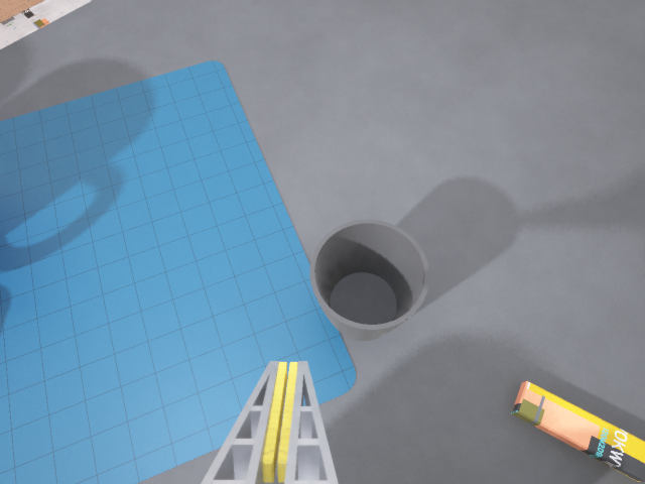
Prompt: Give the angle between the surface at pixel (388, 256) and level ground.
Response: 81°.

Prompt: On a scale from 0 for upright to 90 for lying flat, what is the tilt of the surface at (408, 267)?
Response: 9°.

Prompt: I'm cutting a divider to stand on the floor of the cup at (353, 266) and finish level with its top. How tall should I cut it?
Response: 4.1 cm.

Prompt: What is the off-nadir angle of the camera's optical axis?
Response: 27°.

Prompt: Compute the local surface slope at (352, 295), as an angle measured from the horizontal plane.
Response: 0°.

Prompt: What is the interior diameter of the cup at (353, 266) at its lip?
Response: 4.7 cm.

